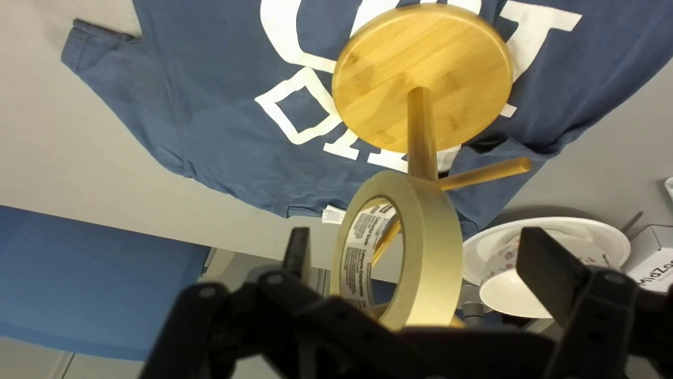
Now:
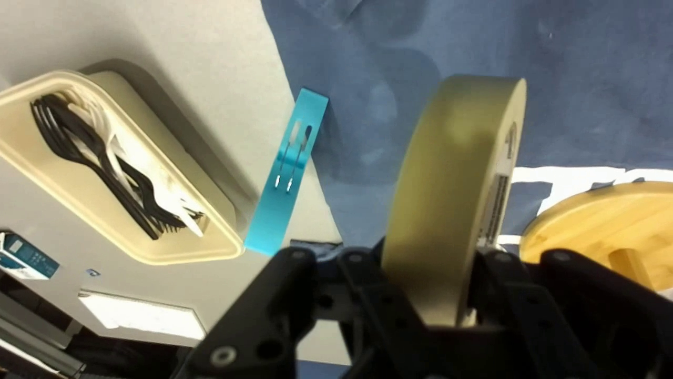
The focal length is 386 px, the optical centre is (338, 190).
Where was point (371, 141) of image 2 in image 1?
out of view
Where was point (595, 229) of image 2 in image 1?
[400, 55]
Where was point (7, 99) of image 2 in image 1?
out of view
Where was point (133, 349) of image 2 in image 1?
out of view
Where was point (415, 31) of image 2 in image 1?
out of view
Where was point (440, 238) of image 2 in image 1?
moved
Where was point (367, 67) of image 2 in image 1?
out of view
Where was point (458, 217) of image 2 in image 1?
moved
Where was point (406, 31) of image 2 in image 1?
out of view
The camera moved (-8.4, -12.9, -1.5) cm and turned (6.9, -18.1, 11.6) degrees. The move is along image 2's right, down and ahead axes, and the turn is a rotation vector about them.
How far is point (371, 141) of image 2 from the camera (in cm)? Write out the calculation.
Same point in image 1: out of view, so can't triangulate
Estimated depth ≈ 31.5 cm
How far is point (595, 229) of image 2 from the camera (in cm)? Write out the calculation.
Same point in image 1: (400, 55)
Lens distortion: small
With the camera's turn undone = (400, 55) rotated by (-6.9, 18.1, -11.6) degrees = (504, 72)
Shift in y = 72 - 229 = -157 px
Pixels from centre = 72 - 190 = -118 px
Depth = (focal length × move down - pixels from centre × move ahead) / shift = (386 × (-12.9) - (-118) × (-1.5)) / (-157) = (-4979.4 - 177) / (-157) = -5156.4 / (-157) = 32.8 cm
